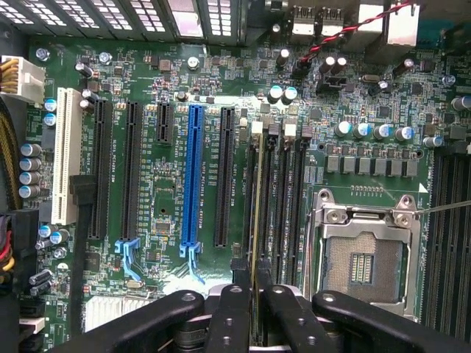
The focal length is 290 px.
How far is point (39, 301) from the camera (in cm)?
19.6
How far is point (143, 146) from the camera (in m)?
0.194
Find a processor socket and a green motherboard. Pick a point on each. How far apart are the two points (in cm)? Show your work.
Processor socket: pixel (366, 260), depth ≈ 19.4 cm
Green motherboard: pixel (177, 110), depth ≈ 19.3 cm
Difference across the image ≈ 16.2 cm
Depth difference = 19.4 - 19.3 = 0.1 cm
Straight-line distance = √(difference across the image² + depth difference²) = √(16.2² + 0.1²) = 16.2 cm
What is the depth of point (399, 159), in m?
0.192
